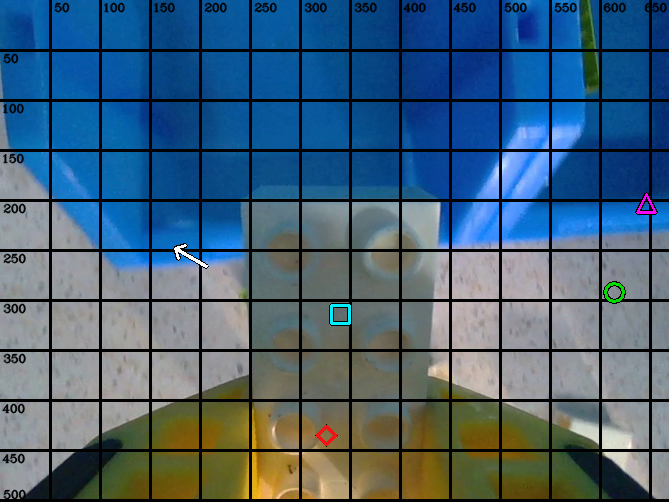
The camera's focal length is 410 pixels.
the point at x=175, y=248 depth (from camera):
166 mm
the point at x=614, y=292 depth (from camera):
244 mm
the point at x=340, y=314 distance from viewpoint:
68 mm
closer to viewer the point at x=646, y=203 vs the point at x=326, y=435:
the point at x=326, y=435
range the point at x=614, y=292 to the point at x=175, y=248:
249 mm
